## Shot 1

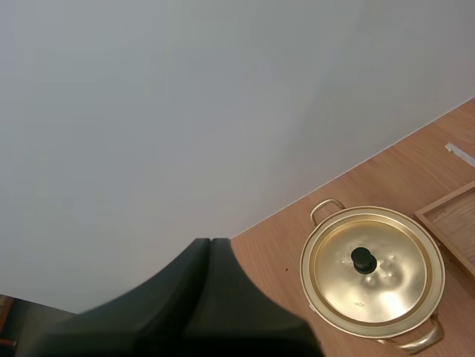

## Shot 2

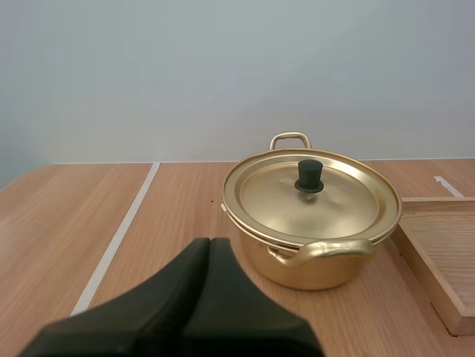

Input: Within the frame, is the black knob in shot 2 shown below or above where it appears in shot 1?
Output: Above
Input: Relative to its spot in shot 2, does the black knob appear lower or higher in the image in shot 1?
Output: Lower
